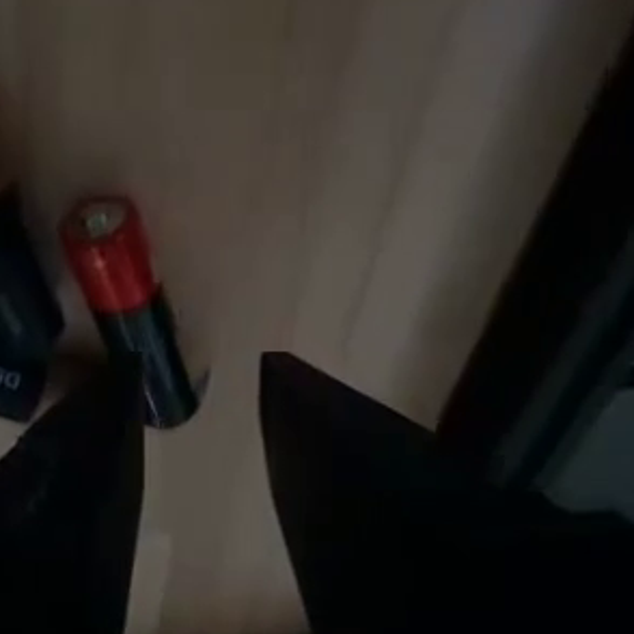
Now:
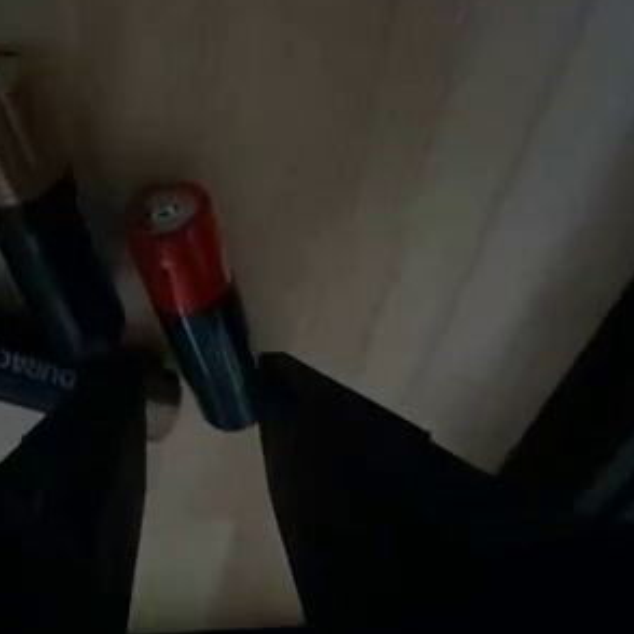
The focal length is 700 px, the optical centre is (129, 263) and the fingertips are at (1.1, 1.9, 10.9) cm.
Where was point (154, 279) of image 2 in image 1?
[89, 281]
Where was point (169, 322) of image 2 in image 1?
[104, 321]
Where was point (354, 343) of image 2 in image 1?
[274, 338]
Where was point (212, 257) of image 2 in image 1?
[141, 261]
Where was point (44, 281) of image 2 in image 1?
out of view
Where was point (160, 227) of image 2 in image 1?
[94, 233]
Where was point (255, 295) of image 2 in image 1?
[181, 295]
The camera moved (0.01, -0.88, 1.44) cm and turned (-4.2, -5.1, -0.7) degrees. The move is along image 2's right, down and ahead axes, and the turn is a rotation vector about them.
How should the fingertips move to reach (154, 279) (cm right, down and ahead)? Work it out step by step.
Same point in image 1: (89, 281)
Lens distortion: small
Corrected for the turn = (89, 281) rotated by (4.2, 5.1, 0.7) degrees = (151, 230)
Disparity in y = 230 - 279 = -49 px
Pixels from centre = 230 - 263 = -33 px
Depth = (focal length · move down - pixels from centre · move ahead) / disparity = (700 · (-0.88) - (-33) · 1.44) / (-49) = (-616 - (-47.52)) / (-49) = -568.48 / (-49) = 11.6 cm
Right of the camera = (x - centre x) · depth / focal length = (154 - 129) · 11.6 / 700 = 0.4 cm
Down from the camera = (y - centre y) · depth / focal length = (279 - 263) · 11.6 / 700 = 0.3 cm
From the fingertips = (right, down, depth) - fingertips = (0.4, 0.3, 11.6) - (1.1, 1.9, 10.9) = (-0.7, -1.6, 0.7) cm
If I closed now, would that point be between the fingertips? maybe
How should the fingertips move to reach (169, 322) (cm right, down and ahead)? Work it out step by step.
Same point in image 1: (104, 321)
Lens distortion: small
Corrected for the turn = (104, 321) rotated by (4.2, 5.1, 0.7) degrees = (166, 270)
Disparity in y = 270 - 322 = -52 px
Pixels from centre = 270 - 263 = 7 px
Depth = (focal length · move down - pixels from centre · move ahead) / disparity = (700 · (-0.88) - 7 · 1.44) / (-52) = (-616 - 10.08) / (-52) = -626.08 / (-52) = 12.0 cm
Right of the camera = (x - centre x) · depth / focal length = (169 - 129) · 12.0 / 700 = 0.7 cm
Down from the camera = (y - centre y) · depth / focal length = (322 - 263) · 12.0 / 700 = 1.0 cm
From the fingertips = (right, down, depth) - fingertips = (0.7, 1.0, 12.0) - (1.1, 1.9, 10.9) = (-0.4, -0.9, 1.1) cm
If I closed now, would that point be between the fingertips? maybe
